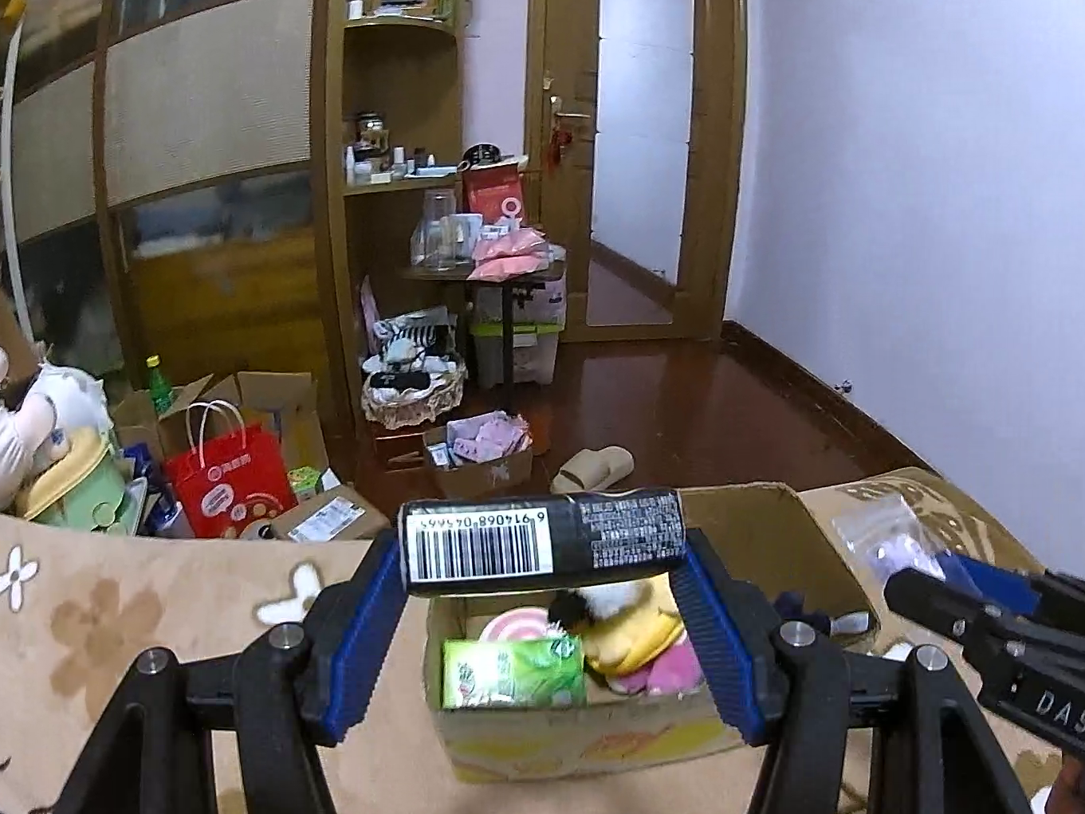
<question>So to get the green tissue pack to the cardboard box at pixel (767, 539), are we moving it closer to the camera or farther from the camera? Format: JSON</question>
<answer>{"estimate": "farther"}</answer>
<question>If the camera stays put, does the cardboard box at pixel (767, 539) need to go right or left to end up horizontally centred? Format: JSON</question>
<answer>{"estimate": "left"}</answer>
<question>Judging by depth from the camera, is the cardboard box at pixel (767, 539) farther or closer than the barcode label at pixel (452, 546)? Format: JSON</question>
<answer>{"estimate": "farther"}</answer>
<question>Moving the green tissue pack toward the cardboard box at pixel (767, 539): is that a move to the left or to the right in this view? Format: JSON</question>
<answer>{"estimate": "right"}</answer>
